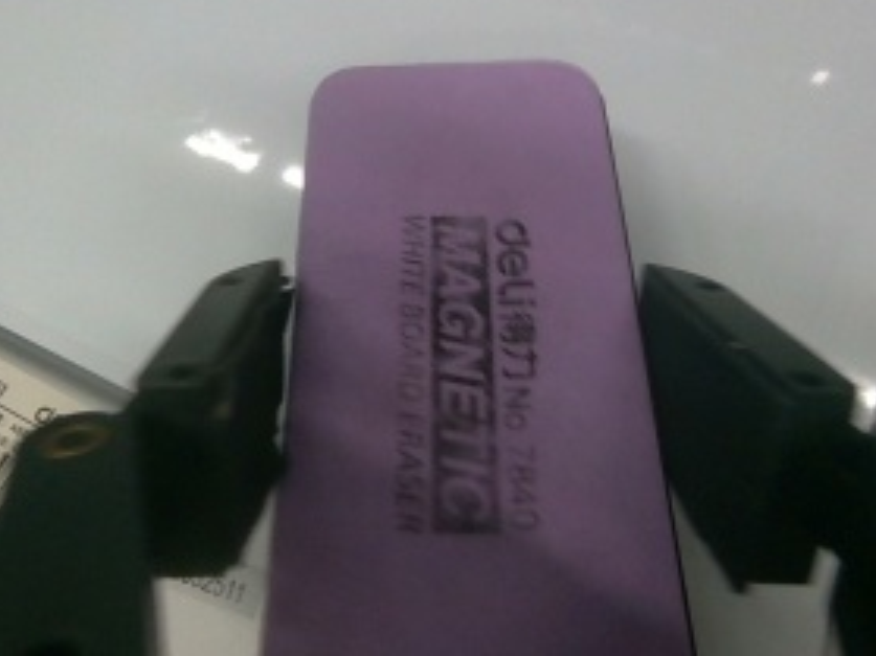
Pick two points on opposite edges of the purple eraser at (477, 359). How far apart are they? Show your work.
True span ≈ 4.4 cm
Edge pixels: (293, 359), (642, 359)
Span in the image = 642 − 293 = 349 px
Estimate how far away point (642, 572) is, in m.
0.075
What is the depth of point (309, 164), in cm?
9.9
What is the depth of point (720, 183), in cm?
14.0
